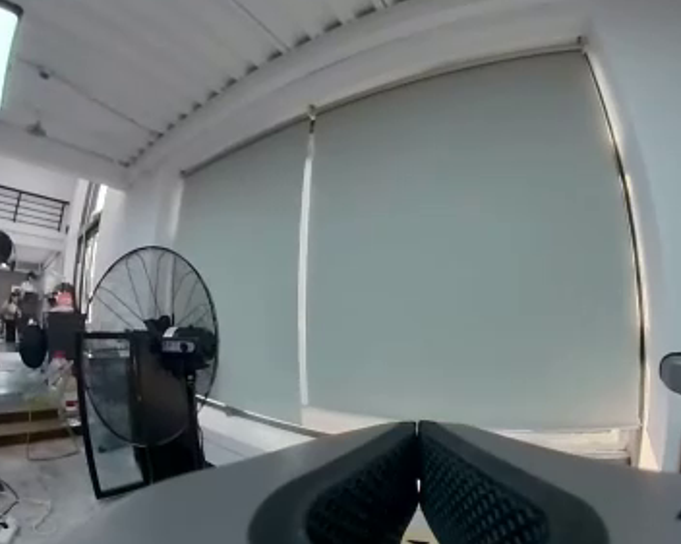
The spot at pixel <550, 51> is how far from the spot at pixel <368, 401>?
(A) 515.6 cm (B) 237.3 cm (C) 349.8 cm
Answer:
B
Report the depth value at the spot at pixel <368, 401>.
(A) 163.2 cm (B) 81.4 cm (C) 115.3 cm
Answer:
A
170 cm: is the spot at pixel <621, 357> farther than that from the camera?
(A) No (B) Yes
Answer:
A
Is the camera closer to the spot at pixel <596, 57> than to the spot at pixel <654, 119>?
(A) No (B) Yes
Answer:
A
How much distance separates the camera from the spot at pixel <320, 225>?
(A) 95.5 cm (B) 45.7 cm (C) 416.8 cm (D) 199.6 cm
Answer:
D
